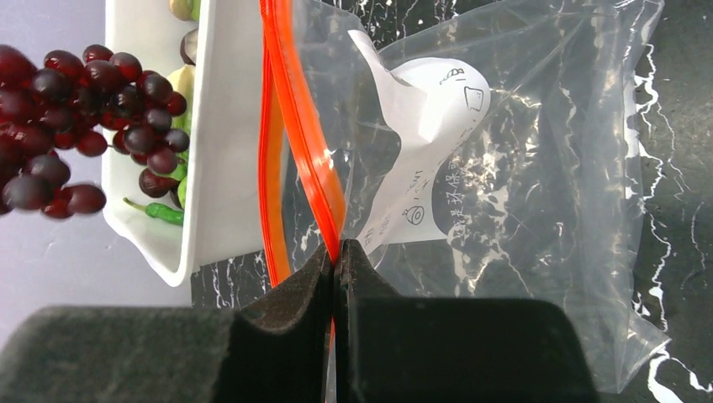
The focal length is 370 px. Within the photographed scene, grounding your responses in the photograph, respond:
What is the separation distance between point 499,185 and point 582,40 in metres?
0.12

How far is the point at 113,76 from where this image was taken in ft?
0.81

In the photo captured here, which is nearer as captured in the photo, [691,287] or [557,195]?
[691,287]

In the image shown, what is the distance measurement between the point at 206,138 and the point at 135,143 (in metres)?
0.12

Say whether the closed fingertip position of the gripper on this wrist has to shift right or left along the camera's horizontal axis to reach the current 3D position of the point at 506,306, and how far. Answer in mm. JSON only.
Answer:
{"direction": "right", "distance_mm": 22}

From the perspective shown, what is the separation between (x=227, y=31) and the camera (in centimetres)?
35.7

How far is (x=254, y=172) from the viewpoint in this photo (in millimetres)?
436

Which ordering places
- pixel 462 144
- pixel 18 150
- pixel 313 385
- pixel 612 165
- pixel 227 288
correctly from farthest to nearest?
pixel 227 288, pixel 462 144, pixel 612 165, pixel 18 150, pixel 313 385

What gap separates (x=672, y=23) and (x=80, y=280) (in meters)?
0.83

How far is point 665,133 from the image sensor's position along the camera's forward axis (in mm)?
234

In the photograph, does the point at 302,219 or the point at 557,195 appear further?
the point at 302,219

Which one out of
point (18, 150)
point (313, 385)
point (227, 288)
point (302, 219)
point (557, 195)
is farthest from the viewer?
point (227, 288)

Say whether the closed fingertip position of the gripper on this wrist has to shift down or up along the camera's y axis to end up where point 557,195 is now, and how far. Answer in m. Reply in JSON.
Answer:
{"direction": "up", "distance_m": 0.025}

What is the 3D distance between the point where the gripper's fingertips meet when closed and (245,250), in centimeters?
34.7

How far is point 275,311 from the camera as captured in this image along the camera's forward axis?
0.08 metres

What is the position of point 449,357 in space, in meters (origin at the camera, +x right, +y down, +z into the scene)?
(0.008, 0.013, 0.031)

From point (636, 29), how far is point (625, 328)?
0.673 ft

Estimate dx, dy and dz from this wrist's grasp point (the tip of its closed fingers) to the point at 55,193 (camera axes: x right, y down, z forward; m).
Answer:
(-0.174, -0.024, 0.069)

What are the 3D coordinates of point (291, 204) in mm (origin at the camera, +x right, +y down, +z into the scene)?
(-88, -1, 493)

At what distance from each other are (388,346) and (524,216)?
29.5 centimetres

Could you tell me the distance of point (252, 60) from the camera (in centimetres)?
39.2

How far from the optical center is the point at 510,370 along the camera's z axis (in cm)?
3.0

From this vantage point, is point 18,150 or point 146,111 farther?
point 146,111

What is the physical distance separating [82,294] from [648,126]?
80.6 cm

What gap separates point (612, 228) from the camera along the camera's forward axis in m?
0.26

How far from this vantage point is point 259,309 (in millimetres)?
80

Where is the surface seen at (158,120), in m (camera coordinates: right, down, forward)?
(-0.143, -0.061, 0.261)
